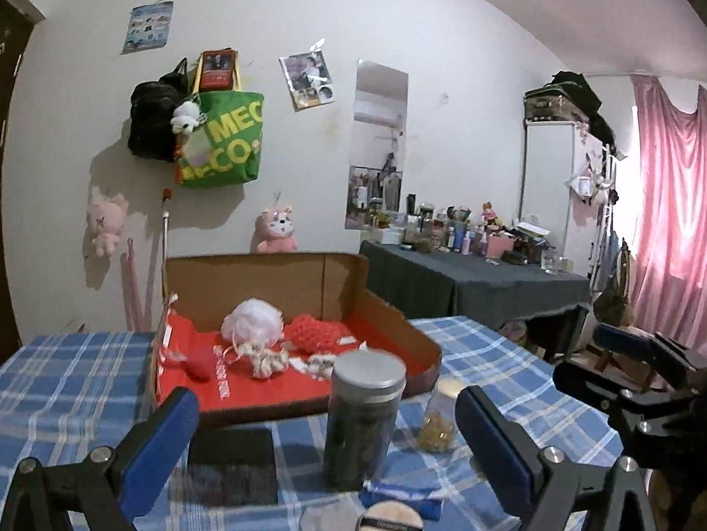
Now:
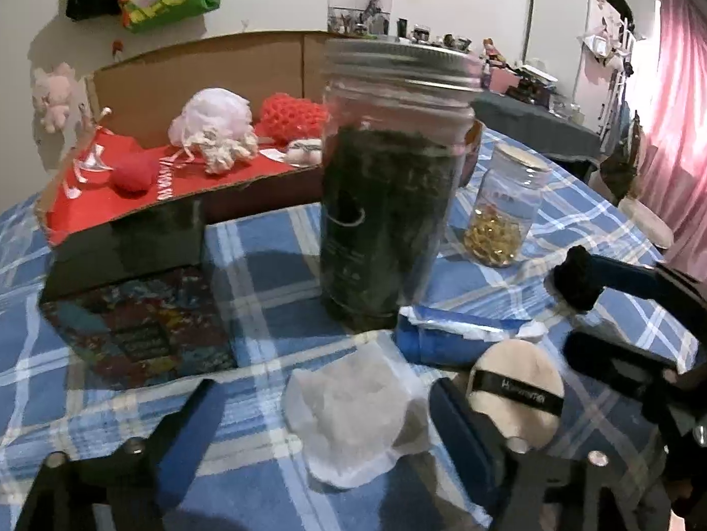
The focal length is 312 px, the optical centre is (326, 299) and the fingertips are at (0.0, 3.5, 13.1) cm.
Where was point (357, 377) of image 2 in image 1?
[338, 512]
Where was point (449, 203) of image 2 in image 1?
[388, 437]
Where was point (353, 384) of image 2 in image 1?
[336, 516]
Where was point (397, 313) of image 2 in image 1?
[362, 484]
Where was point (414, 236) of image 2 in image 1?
[369, 453]
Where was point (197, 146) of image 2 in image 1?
[247, 356]
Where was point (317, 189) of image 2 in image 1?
[326, 407]
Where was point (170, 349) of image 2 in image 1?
[248, 492]
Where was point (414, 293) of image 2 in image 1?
[373, 474]
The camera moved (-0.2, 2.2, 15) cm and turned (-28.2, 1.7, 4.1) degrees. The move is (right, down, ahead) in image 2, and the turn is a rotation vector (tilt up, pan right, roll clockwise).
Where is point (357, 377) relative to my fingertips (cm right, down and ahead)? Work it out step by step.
In image 1: (338, 512)
Lens distortion: too large to triangulate
Depth ~ 12.7 cm
Right of the camera = (x - centre x) * depth / focal length = (357 - 326) * 12.7 / 312 = 1.3 cm
Down from the camera = (y - centre y) * depth / focal length = (377 - 299) * 12.7 / 312 = 3.2 cm
Offset = (right, down, depth) - fingertips = (1.3, 3.2, 12.7) - (0.0, 3.5, 13.1) = (1.3, -0.3, -0.4) cm
Between the fingers? yes
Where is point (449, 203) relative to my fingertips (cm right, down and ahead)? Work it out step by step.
In image 1: (388, 437)
Lens distortion: large, but it mostly cancels out here
Without the rotation = (388, 437) rotated by (28.2, -1.7, -4.1) degrees = (377, 271)
Shift in x = 377 - 449 = -72 px
Pixels from centre = 377 - 326 = 51 px
Depth = (focal length * move right - pixels from centre * move ahead) / shift = (312 * (-0.2) - 51 * 15) / (-72) = (-62.4 - 765) / (-72) = -827.4 / (-72) = 11.5 cm
Right of the camera ~ 5.0 cm
Down from the camera ~ -3.9 cm
Offset = (right, down, depth) - fingertips = (5.0, -3.9, 11.5) - (0.0, 3.5, 13.1) = (5.0, -7.4, -1.6) cm
Between the fingers? no
